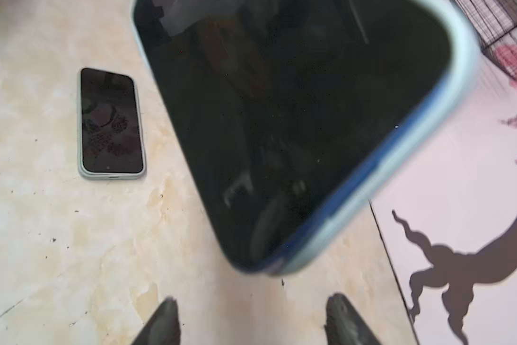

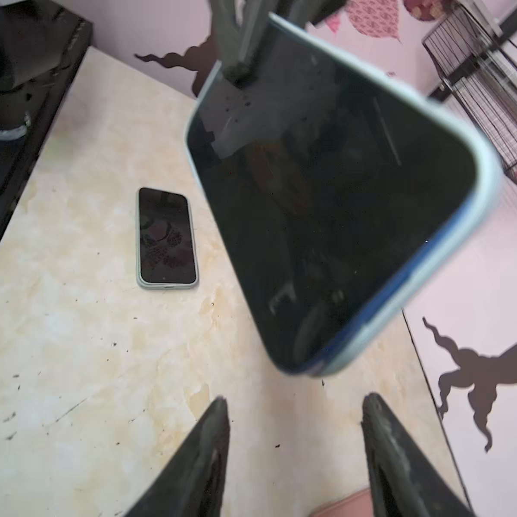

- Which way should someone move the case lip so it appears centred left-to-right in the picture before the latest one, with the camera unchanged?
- Left.
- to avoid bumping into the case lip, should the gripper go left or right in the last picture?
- Left.
